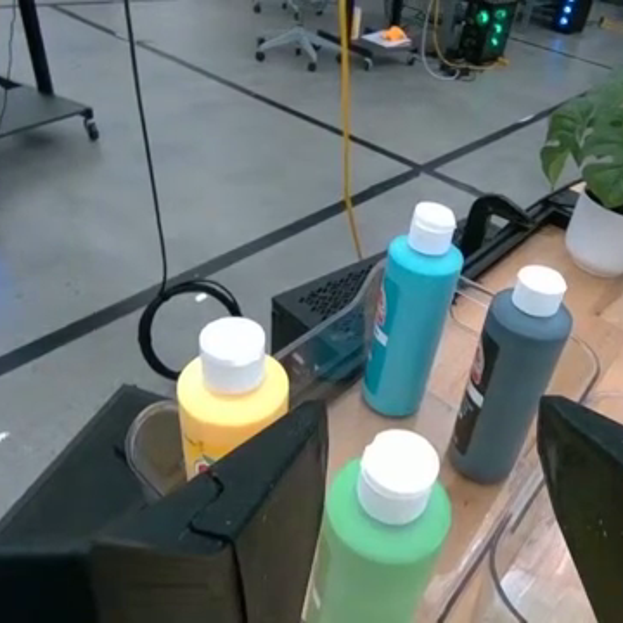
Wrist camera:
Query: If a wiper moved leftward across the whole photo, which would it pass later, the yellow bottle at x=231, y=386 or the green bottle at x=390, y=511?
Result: the yellow bottle
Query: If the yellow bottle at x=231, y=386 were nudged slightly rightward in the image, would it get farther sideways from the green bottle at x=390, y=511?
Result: no
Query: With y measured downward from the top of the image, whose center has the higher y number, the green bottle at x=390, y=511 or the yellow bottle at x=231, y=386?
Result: the green bottle
